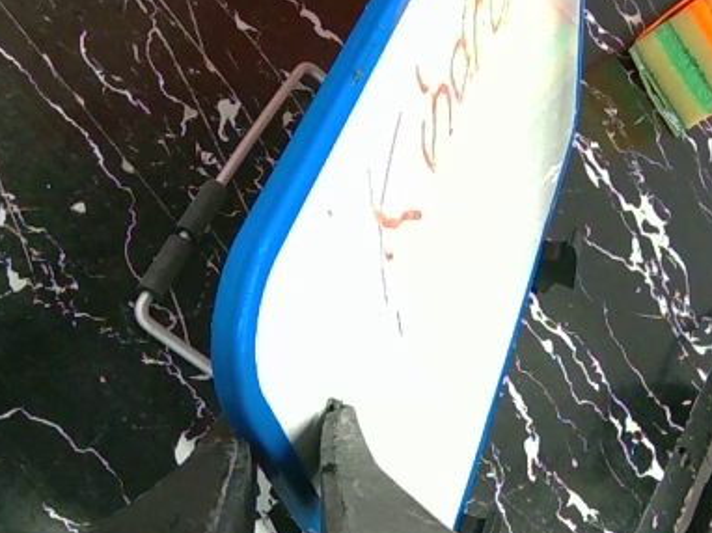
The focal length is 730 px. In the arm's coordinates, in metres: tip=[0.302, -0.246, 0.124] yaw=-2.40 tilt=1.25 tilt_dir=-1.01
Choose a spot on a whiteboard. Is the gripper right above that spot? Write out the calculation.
Whiteboard: pixel (377, 274)
Spot straight below the gripper: (282, 423)
Error right in the image: about 0.014 m
Error up in the image: about 0.030 m
Image right, in the arm's axes = (cos(yaw), sin(yaw)) = (cos(-2.40), sin(-2.40)) = (-0.737, -0.675)
Image up, in the arm's axes = (-sin(yaw), cos(yaw)) = (0.675, -0.737)
Move = error right * image right + error up * image up = 0.014 * (-0.737, -0.675) + 0.030 * (0.675, -0.737) = (0.010, -0.032) m
Goal = tip + move = (0.302, -0.246) + (0.010, -0.032) = (0.312, -0.278) m
Length of the move = sqrt(0.010^2 + (-0.032)^2) = 0.034 m
Lined up (within 0.02 m)? 0.034 >= 0.02, so no
